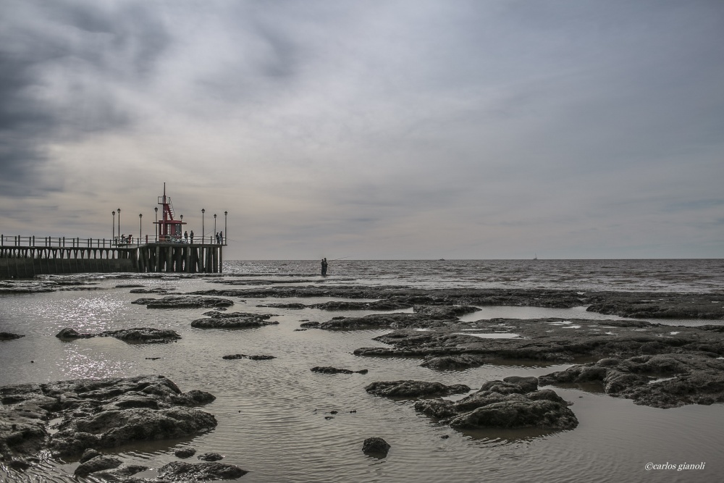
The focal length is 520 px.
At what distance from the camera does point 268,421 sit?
787 cm

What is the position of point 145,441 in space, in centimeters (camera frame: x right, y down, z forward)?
(-291, 268, 700)

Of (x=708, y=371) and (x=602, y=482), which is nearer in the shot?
(x=602, y=482)

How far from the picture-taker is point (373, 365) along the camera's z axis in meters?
12.1

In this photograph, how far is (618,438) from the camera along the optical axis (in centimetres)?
714

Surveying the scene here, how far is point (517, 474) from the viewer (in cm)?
599

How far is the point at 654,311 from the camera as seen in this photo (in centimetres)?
2280

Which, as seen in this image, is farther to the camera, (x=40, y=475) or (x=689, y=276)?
(x=689, y=276)

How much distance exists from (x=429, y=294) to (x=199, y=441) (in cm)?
2709

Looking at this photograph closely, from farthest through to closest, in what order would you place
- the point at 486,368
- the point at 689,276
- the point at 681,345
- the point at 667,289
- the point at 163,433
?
the point at 689,276 > the point at 667,289 > the point at 681,345 > the point at 486,368 > the point at 163,433

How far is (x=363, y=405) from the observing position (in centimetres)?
876

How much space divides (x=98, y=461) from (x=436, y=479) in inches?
156

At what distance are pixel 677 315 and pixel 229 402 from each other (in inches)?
802

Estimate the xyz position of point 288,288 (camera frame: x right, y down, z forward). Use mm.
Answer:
(-5493, 3518, 39000)

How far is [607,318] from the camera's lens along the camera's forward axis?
21562 millimetres

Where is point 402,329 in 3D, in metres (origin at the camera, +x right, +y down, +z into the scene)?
(1.37, 3.00, 17.73)

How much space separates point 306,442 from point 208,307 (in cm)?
2017

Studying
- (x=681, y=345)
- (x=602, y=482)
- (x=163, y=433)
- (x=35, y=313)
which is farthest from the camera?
(x=35, y=313)

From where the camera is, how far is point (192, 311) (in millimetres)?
24328

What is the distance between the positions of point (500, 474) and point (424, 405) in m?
2.48

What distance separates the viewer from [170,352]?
13781mm

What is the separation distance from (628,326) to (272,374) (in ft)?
44.7

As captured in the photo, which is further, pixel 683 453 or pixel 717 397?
pixel 717 397
